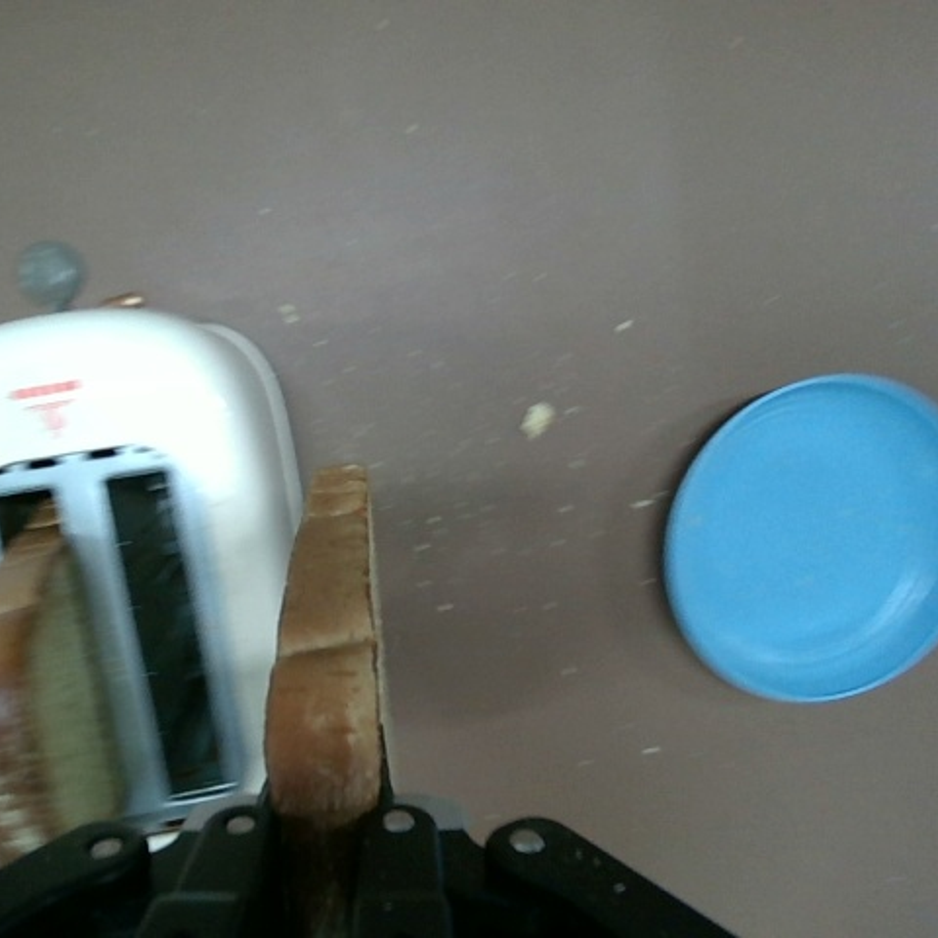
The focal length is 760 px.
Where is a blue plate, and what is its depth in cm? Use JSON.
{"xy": [829, 526], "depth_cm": 46.6}
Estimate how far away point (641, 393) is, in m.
0.450
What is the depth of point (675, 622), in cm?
47.1
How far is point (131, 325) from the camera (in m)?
0.272
